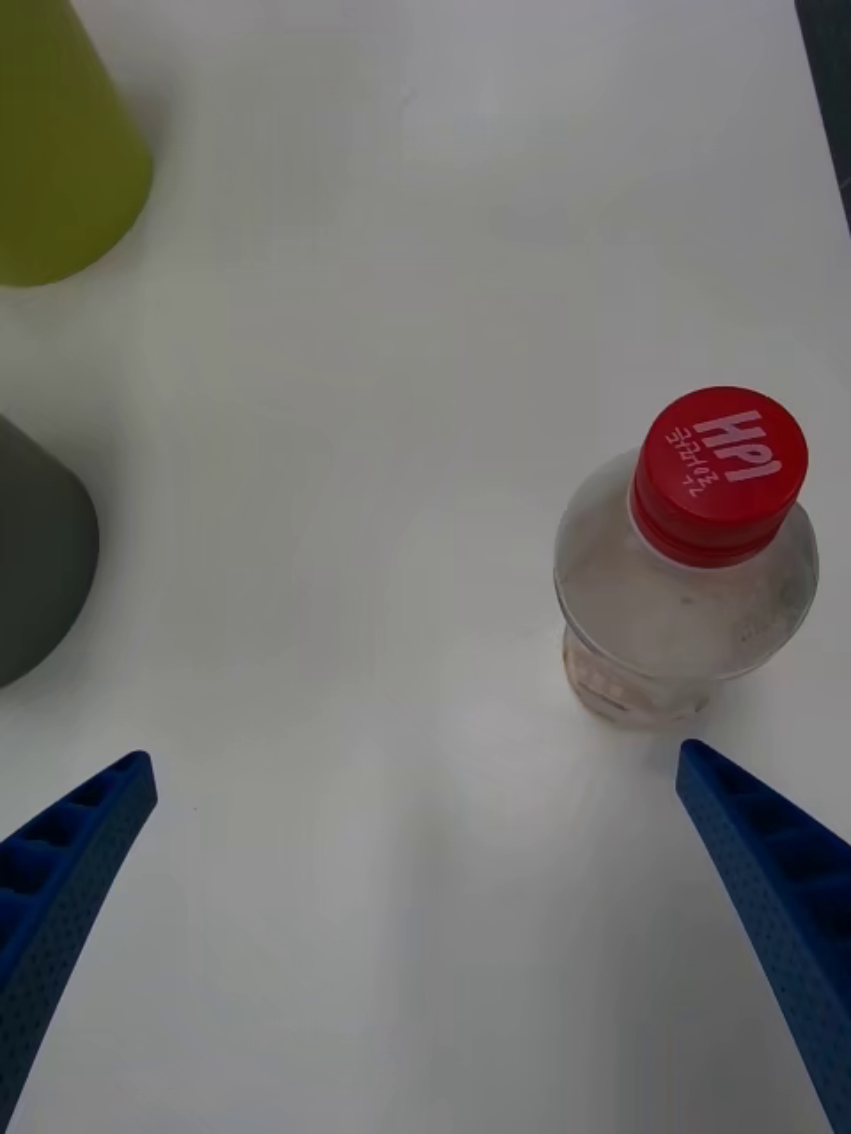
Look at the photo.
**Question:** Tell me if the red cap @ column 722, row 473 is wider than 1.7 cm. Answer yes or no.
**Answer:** Yes

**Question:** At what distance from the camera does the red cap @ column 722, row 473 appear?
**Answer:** Approx. 13 cm

